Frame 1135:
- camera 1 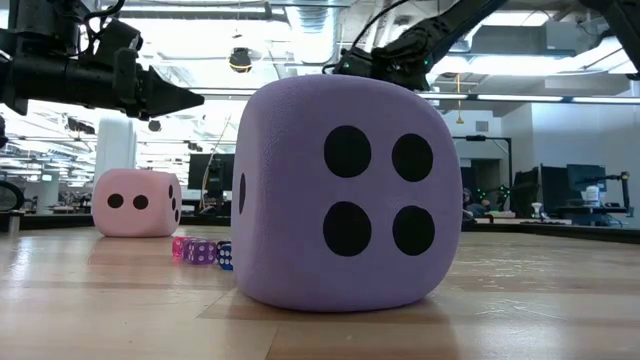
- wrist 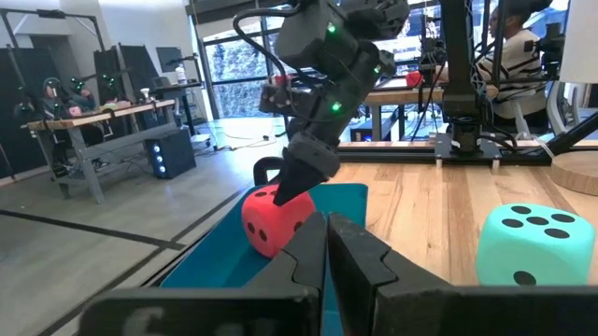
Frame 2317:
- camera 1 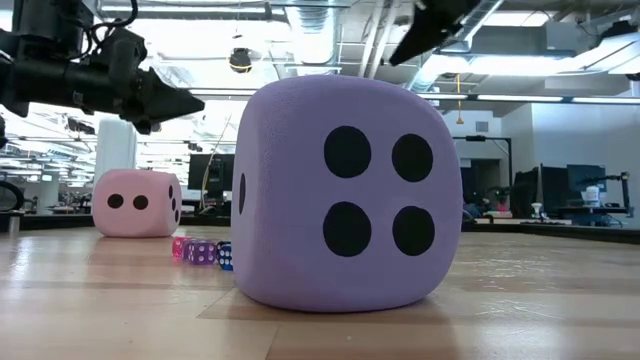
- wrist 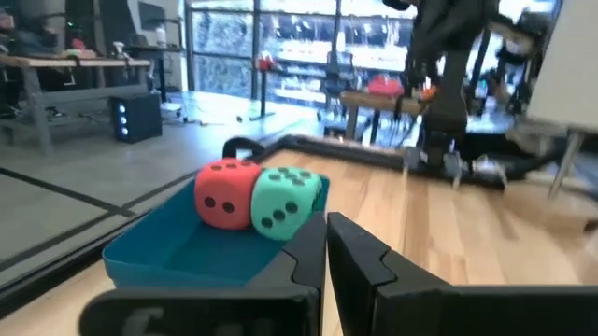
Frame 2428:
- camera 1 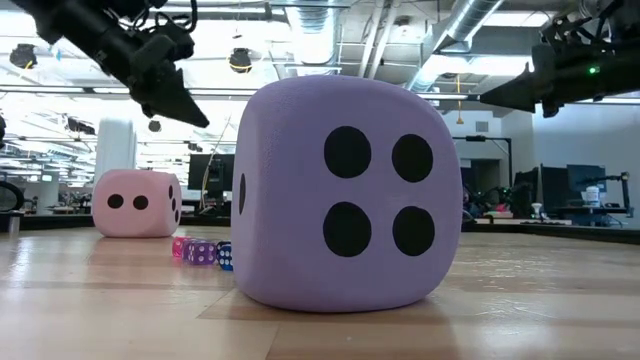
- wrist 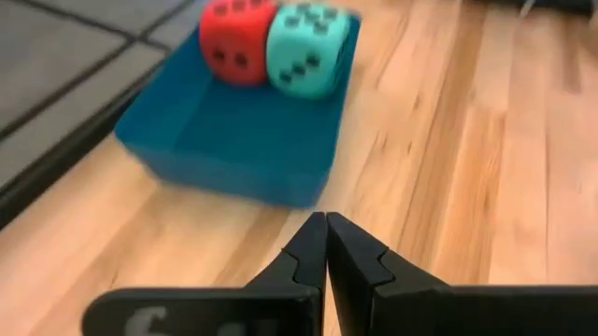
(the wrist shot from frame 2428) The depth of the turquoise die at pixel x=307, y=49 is 1.0 feet.
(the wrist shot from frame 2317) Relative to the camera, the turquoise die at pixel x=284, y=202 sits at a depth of 1.3 feet.
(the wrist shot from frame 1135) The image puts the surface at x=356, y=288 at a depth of 0.2 feet.
